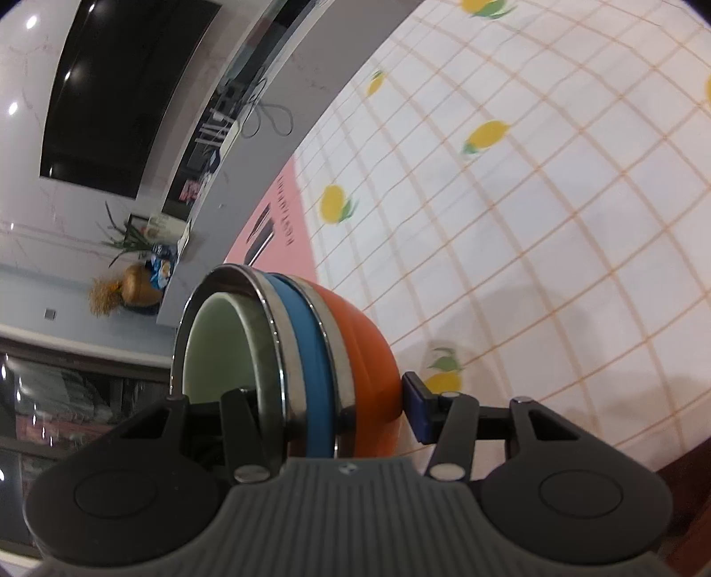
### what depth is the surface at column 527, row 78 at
0.218 meters

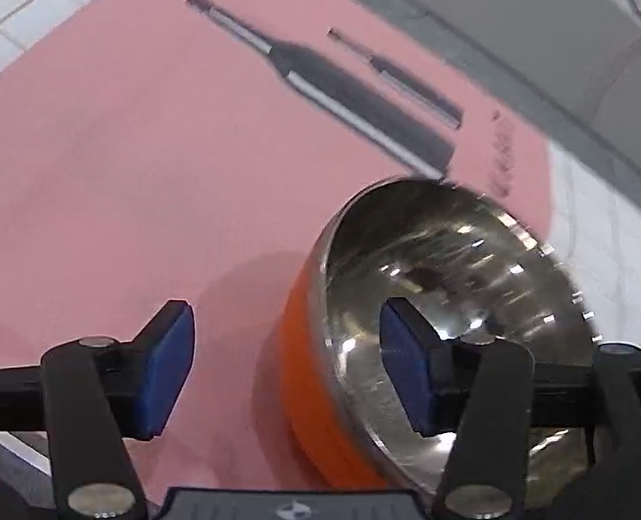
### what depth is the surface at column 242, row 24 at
0.344 meters

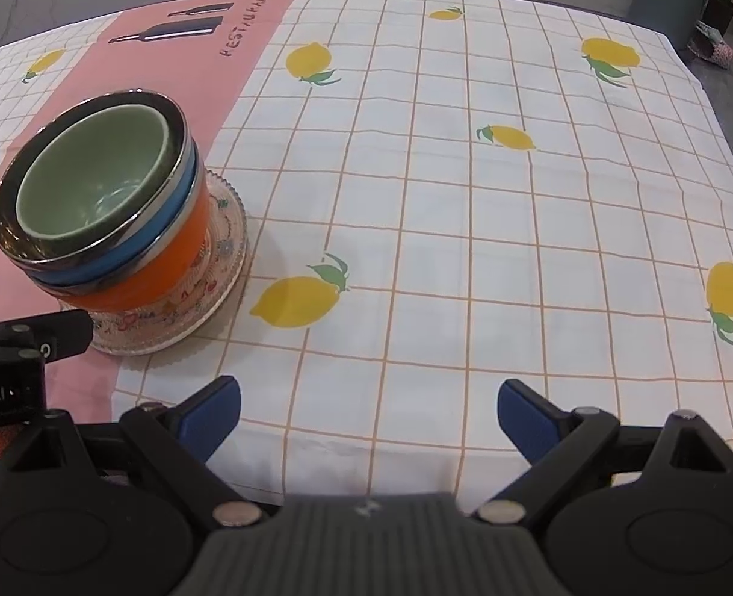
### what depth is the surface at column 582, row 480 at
0.070 meters

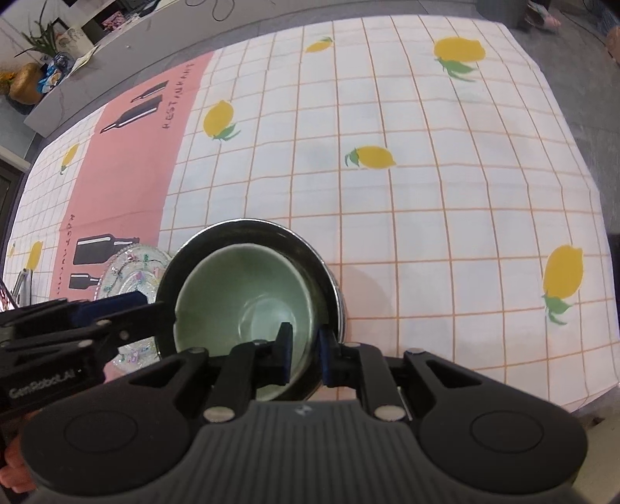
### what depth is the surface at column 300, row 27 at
0.390 meters

